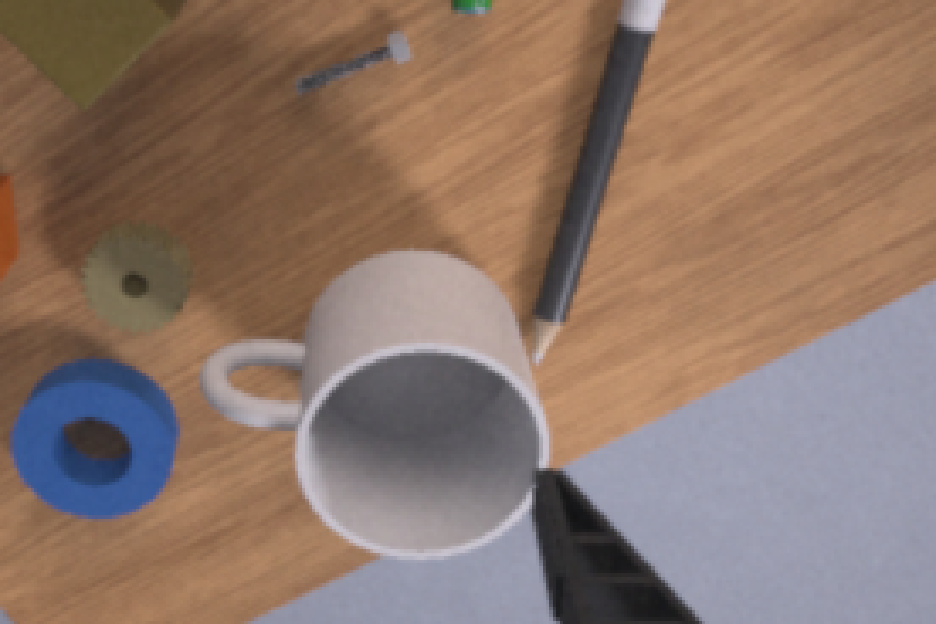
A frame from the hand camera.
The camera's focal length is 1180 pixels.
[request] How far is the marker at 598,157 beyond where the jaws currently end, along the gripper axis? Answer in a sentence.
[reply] Looking down the gripper's axis, the fingertips are behind the marker at 598,157 by 269 mm.
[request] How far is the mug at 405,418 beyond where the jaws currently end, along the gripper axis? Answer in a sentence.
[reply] Looking down the gripper's axis, the fingertips are behind the mug at 405,418 by 275 mm.
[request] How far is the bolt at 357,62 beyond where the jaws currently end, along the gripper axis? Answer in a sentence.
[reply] Looking down the gripper's axis, the fingertips are behind the bolt at 357,62 by 274 mm.
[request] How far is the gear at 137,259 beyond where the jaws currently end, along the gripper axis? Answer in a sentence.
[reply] Looking down the gripper's axis, the fingertips are behind the gear at 137,259 by 262 mm.
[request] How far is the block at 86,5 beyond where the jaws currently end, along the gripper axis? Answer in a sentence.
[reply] Looking down the gripper's axis, the fingertips are behind the block at 86,5 by 237 mm.
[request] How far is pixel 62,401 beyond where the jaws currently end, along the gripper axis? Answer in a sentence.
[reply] Looking down the gripper's axis, the fingertips are behind pixel 62,401 by 258 mm.
